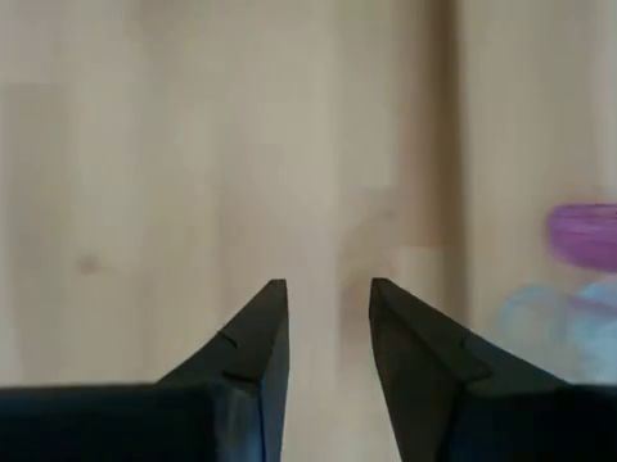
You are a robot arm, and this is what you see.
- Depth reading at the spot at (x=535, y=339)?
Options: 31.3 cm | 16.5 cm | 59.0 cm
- 31.3 cm
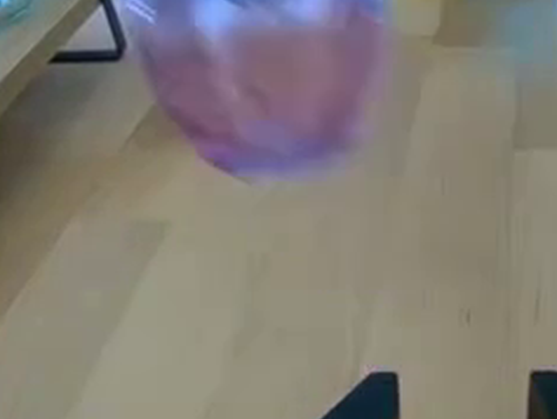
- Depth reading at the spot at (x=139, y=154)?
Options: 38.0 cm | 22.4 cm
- 38.0 cm
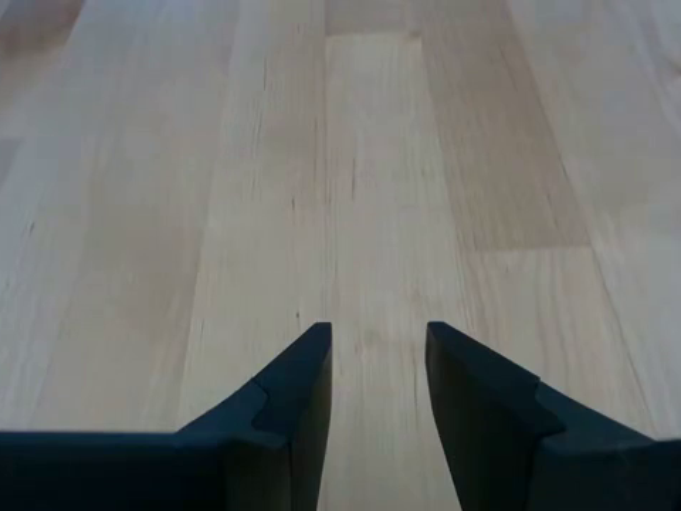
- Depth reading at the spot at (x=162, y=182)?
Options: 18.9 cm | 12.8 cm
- 18.9 cm
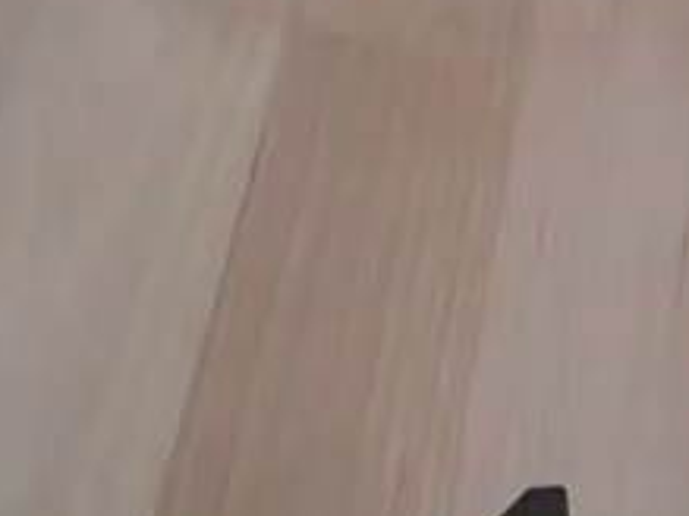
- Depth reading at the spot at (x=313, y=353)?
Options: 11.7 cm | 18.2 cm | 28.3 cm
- 18.2 cm
